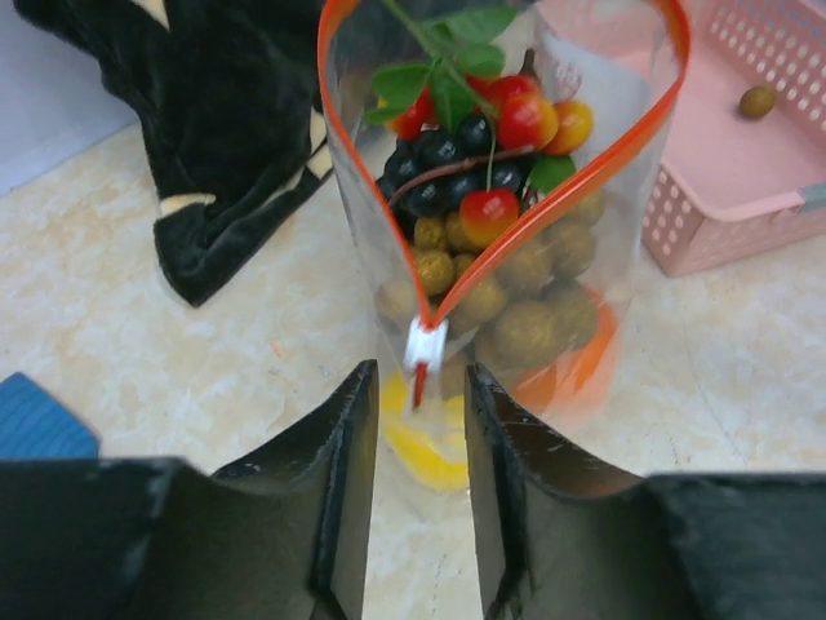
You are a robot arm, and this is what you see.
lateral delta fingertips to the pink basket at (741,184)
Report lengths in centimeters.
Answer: 27.1 cm right
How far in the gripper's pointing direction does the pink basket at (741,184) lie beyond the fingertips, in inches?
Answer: roughly 11.0 in
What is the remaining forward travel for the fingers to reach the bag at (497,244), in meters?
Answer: roughly 0.036 m
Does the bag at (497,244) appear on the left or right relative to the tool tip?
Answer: right
